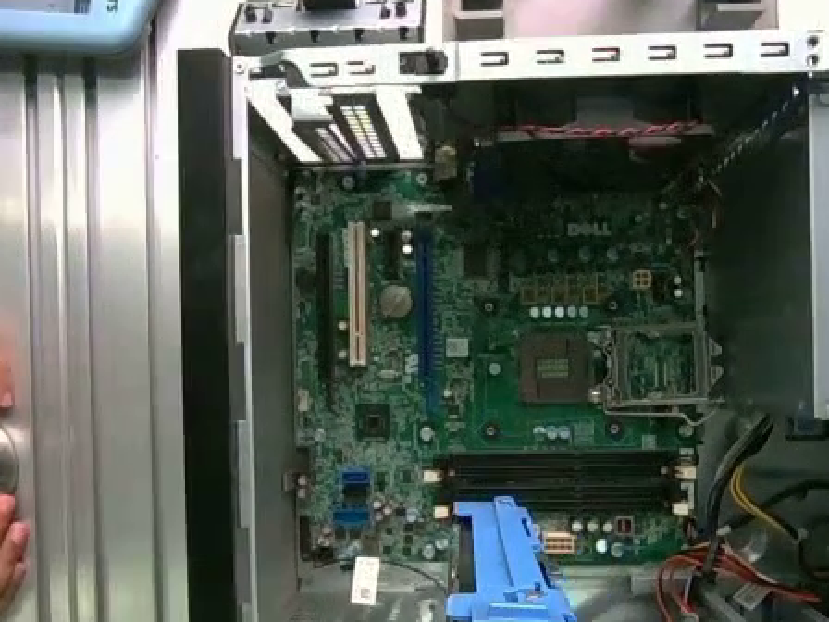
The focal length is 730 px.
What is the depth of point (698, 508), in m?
0.44
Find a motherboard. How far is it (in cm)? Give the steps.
Position in the image: (498, 347)
Edges: (297, 364), (708, 368)
Size in pixels = sqrt((708 - 297)^2 + (368 - 364)^2) = 411 px
Real size: about 24.3 cm
Distance = focal length * real size / size in pixels = 730 * 24.3 / 411 = 43.2 cm
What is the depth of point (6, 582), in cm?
46.3
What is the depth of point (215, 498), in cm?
29.5
